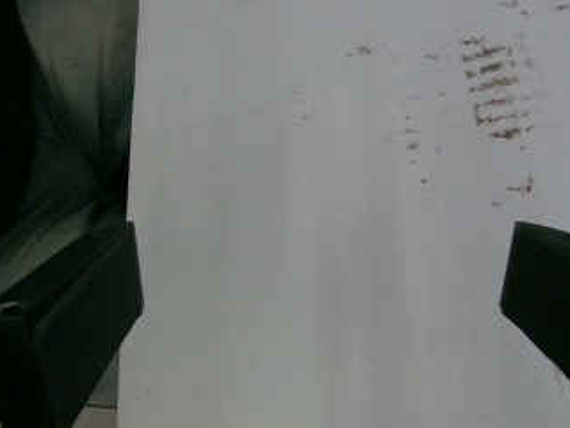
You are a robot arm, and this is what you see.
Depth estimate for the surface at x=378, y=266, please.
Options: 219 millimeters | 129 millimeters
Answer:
219 millimeters
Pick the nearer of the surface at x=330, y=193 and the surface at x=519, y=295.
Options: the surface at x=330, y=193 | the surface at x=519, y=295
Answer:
the surface at x=519, y=295
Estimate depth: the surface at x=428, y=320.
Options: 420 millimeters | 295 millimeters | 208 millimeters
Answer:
208 millimeters
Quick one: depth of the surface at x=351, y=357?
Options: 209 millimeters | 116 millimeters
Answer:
209 millimeters
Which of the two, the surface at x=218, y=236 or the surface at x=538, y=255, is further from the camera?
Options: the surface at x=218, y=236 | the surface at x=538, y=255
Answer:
the surface at x=218, y=236
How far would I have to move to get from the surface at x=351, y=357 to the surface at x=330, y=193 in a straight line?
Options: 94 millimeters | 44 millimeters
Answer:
94 millimeters
